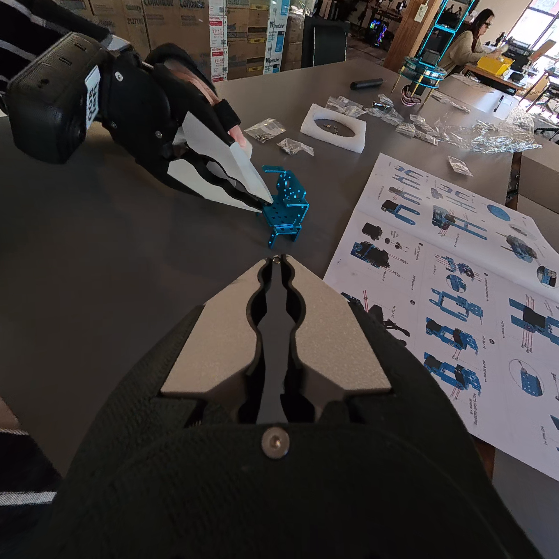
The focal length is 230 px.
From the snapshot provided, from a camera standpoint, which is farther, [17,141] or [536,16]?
[536,16]

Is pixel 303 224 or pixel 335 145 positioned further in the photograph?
pixel 335 145

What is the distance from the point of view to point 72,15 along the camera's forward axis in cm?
20.9

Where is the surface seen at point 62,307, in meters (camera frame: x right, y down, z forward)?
(-0.161, 0.021, 0.174)

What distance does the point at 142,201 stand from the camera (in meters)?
0.250

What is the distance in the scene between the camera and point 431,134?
545 mm

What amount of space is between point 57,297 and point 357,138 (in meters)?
0.475

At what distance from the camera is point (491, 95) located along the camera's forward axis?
2421 mm

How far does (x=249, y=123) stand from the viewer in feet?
1.311

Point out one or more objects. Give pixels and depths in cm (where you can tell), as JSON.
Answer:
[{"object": "blue metal bracket assembly", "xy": [284, 208]}, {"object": "white foam block", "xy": [332, 127]}, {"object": "small silver screw", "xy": [276, 258]}, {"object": "printed instruction sheet", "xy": [453, 287], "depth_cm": 26.8}, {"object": "grey table", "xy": [121, 242], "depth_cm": 21.7}, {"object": "black cylinder", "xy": [366, 83], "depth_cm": 63.9}]

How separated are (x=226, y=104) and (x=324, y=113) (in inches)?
13.27

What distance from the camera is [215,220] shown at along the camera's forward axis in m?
0.256

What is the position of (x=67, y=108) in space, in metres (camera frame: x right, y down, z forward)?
(-0.127, -0.102, 0.140)

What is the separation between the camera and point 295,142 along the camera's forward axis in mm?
366

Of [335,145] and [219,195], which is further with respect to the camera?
[335,145]

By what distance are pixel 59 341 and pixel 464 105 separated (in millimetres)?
1149

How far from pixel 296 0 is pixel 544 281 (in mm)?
4422

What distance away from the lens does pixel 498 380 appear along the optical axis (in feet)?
0.699
